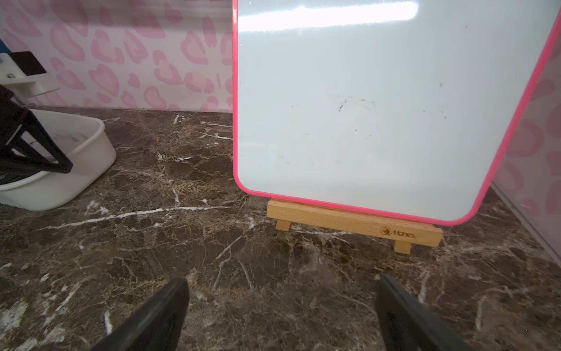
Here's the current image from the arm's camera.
<question>Relative to the gripper, where exactly is the pink-edged whiteboard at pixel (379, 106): left/right, above/below, ahead/behind?</question>
<answer>10.1 cm to the right, 5.8 cm up and 14.6 cm forward.</answer>
<question>How big is the sideways gap from the hand to the small wooden stand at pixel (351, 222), and which way?</question>
<answer>8.2 cm to the right.</answer>
<question>Ignoring left-right and up-down, how far ahead of the fingers along the tool axis is the small wooden stand?</question>
<answer>11.5 cm.</answer>
